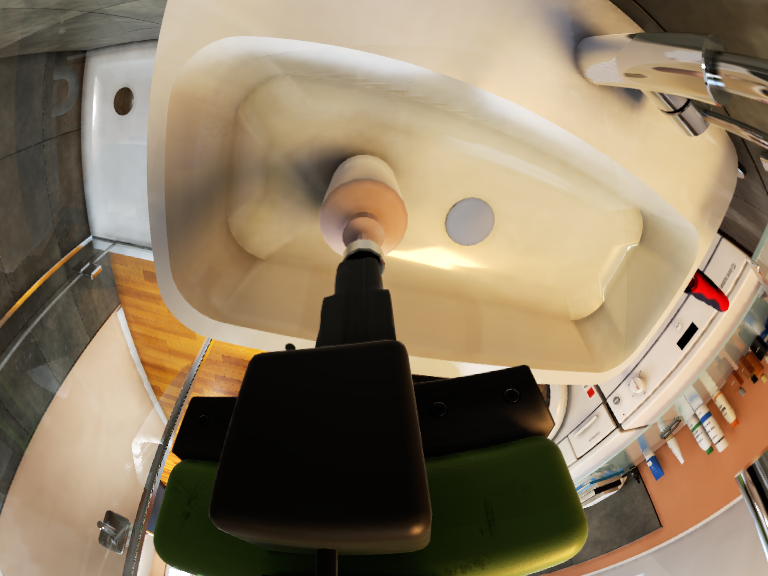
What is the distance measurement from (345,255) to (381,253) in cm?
2.0

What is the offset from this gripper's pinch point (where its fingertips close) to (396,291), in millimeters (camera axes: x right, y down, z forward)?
(25, 7, 191)

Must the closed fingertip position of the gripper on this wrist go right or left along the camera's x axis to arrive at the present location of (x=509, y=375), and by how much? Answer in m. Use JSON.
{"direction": "right", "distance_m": 0.043}

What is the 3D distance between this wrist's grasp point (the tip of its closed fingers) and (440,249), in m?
0.215

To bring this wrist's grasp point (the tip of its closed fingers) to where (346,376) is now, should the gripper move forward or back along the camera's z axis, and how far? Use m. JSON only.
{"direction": "back", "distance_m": 0.108}

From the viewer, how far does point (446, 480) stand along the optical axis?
0.051 metres

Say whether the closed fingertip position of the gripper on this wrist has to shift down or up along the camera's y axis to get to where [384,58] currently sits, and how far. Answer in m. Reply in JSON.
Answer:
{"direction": "up", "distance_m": 0.137}

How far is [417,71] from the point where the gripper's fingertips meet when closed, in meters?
0.138

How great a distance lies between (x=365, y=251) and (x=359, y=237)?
34 millimetres

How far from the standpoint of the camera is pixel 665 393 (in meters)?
0.559

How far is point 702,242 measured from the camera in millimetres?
236

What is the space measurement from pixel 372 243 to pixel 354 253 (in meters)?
0.013

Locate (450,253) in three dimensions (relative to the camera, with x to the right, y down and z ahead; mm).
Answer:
(78, -41, 357)

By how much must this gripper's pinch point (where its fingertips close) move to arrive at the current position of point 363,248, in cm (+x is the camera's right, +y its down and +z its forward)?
(0.1, -1.8, 0.4)

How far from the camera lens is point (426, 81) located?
6.82 inches

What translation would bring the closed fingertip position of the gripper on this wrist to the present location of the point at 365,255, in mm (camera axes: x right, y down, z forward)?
(2, -14, 5)

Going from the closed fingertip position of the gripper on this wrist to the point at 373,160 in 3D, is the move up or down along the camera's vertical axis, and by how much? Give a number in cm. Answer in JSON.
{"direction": "up", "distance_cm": 11.3}

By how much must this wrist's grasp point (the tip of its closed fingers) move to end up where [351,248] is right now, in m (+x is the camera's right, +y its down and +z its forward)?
(-0.006, -0.018, 0.008)

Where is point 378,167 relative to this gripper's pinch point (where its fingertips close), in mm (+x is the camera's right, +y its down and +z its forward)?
(7, -98, 87)

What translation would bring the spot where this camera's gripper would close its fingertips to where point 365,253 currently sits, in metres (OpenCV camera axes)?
(0.002, -0.015, 0.005)
